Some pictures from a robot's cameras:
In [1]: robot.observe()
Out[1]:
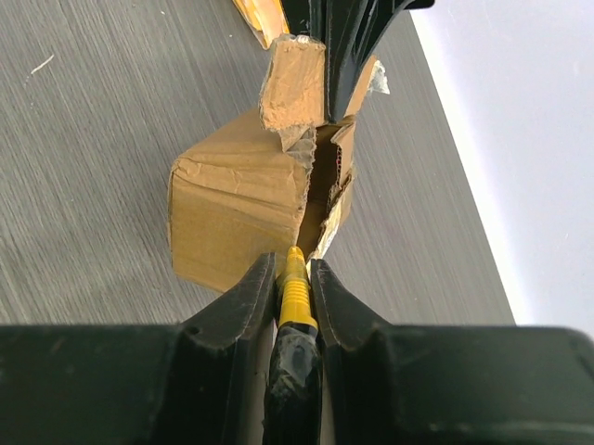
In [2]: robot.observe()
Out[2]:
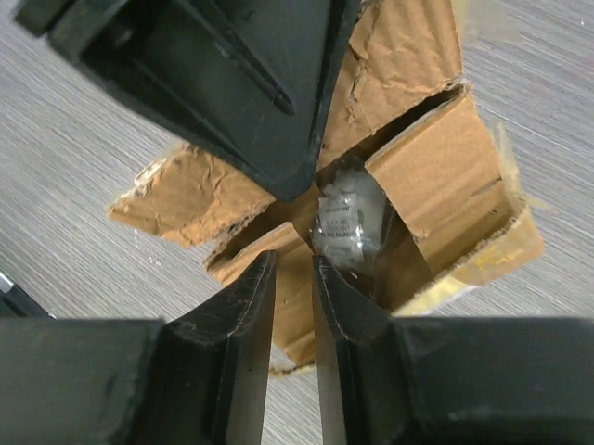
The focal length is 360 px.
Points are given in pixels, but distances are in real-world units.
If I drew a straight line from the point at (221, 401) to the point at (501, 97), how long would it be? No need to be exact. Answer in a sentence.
It comes to 31cm.
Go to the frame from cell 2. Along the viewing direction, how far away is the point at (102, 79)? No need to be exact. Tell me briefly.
Roughly 7cm from the viewpoint.
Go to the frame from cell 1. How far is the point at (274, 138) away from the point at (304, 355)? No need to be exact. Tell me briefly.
Somewhere around 13cm.
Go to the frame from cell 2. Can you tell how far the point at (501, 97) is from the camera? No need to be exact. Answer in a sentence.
Its depth is about 28cm.
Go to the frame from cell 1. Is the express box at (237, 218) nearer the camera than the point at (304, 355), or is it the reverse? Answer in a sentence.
The point at (304, 355) is closer to the camera.
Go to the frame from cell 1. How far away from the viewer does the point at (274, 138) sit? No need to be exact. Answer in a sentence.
Its depth is about 19cm.
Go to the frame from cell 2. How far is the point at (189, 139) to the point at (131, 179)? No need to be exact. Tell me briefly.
Roughly 24cm in a straight line.
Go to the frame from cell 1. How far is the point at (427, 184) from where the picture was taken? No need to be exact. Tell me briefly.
Looks like 58cm.
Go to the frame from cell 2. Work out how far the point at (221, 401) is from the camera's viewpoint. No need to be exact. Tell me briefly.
About 6cm from the camera.
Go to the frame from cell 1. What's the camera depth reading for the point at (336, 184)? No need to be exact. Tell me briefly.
23cm or so.
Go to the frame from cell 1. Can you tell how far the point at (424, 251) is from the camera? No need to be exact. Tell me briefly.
55cm.
